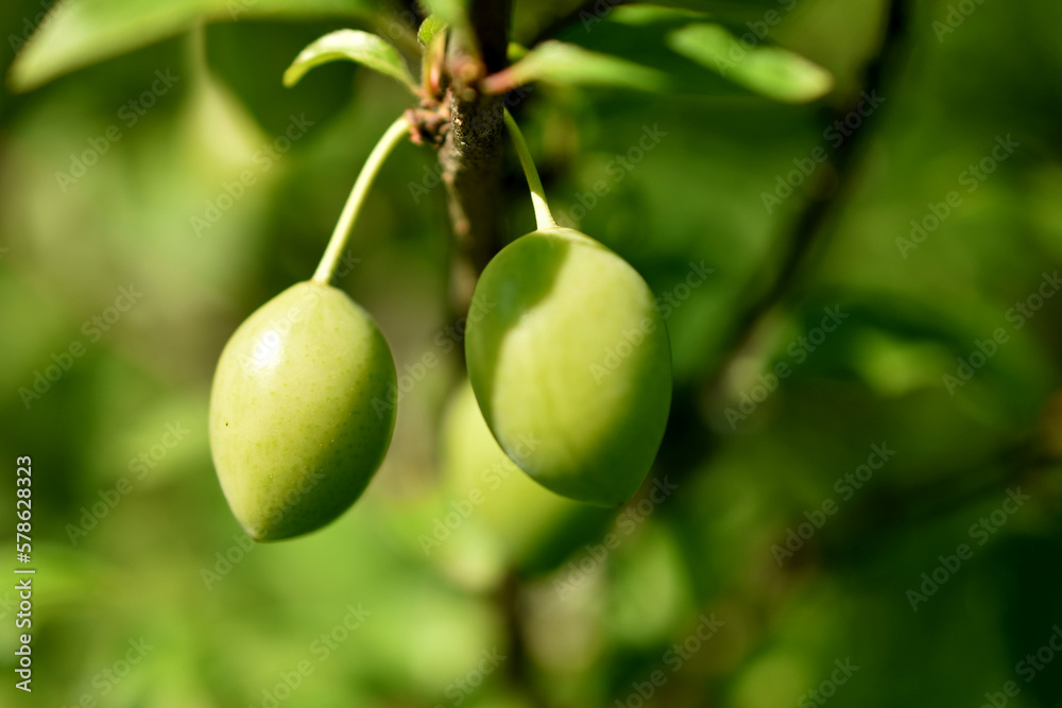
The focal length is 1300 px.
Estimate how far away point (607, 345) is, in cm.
11.8
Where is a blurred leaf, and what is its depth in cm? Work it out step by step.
Position in the image: (579, 69)
Edge pixels: (498, 73), (666, 75)
Size in pixels = sqrt((666 - 498)^2 + (75 - 73)^2) = 168 px
Real size ≈ 1.4 cm
Distance = focal length * real size / size in pixels = 1300 * 1.4 / 168 = 10.8 cm
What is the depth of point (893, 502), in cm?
20.0
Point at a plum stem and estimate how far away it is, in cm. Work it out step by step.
Position in the image: (359, 199)
Edge pixels: (317, 281), (404, 114)
Size in pixels = sqrt((404 - 317)^2 + (281 - 114)^2) = 188 px
Real size ≈ 2.0 cm
Distance = focal length * real size / size in pixels = 1300 * 2.0 / 188 = 13.8 cm
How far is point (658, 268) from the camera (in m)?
0.193
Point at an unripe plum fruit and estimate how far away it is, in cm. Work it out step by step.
Position in the image: (571, 364)
Edge pixels: (535, 232), (610, 504)
Size in pixels = sqrt((610 - 535)^2 + (504 - 232)^2) = 282 px
Real size ≈ 2.6 cm
Distance = focal length * real size / size in pixels = 1300 * 2.6 / 282 = 12.0 cm
